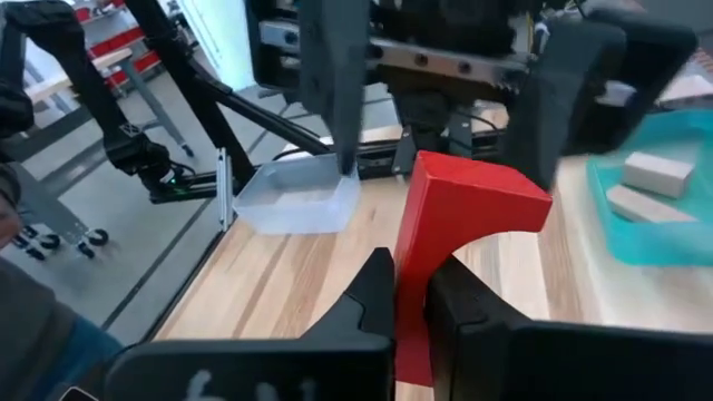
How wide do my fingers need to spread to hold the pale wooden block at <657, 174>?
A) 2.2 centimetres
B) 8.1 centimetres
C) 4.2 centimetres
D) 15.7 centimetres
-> C)
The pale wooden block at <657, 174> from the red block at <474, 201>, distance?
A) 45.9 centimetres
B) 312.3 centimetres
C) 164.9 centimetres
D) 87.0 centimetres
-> A)
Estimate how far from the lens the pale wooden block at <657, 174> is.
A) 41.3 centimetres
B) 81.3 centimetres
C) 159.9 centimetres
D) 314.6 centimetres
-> A)
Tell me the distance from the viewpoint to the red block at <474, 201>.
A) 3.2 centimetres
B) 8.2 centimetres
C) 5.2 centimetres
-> B)
